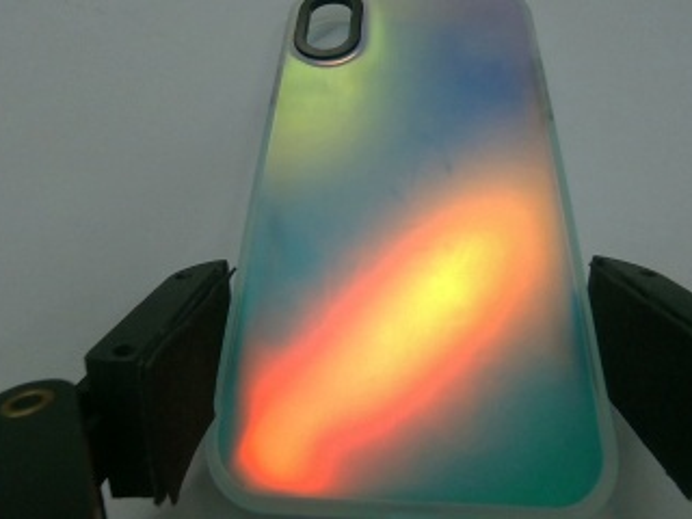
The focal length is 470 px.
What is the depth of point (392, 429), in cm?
7.8
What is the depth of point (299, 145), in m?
0.11
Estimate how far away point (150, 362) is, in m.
0.06
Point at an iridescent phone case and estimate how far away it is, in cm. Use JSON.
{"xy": [411, 401], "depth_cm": 8.0}
